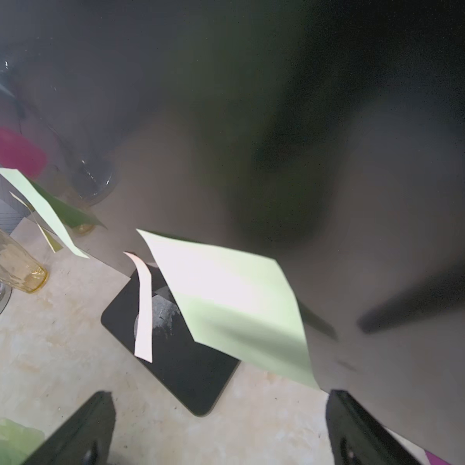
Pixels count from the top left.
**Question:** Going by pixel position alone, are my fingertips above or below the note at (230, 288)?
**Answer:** The fingertips appear below the note at (230, 288) in the image.

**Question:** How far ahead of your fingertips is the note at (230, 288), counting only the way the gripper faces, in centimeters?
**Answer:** 2.0 cm more.

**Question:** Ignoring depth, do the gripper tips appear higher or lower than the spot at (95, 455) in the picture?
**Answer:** The gripper tips are higher in the picture.

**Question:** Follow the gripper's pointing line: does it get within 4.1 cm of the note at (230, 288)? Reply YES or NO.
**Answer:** YES.

